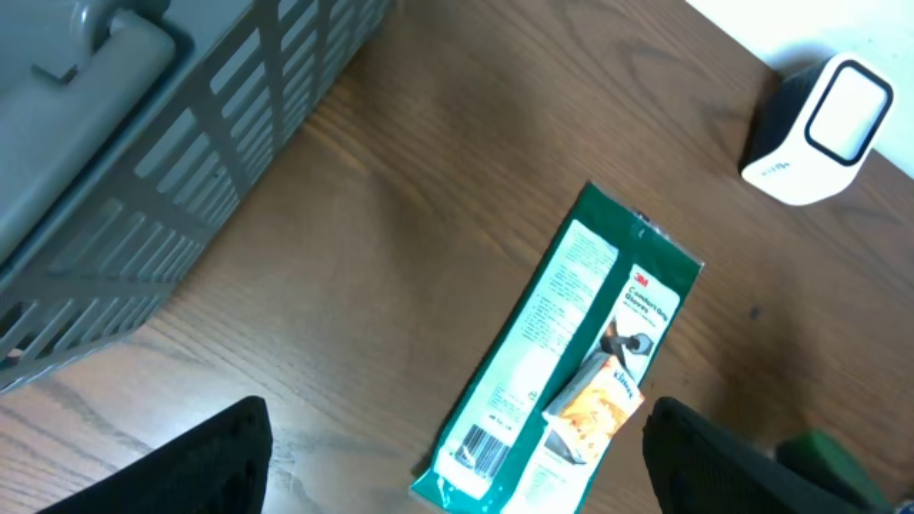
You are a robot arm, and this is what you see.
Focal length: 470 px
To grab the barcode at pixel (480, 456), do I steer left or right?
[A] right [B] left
A
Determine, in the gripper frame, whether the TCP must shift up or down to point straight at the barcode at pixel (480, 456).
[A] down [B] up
A
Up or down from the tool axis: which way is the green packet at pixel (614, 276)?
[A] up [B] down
B
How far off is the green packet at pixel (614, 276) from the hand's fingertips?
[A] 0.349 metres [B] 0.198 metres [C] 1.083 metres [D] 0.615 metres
A
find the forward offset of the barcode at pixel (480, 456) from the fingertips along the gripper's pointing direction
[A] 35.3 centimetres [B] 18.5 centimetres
B
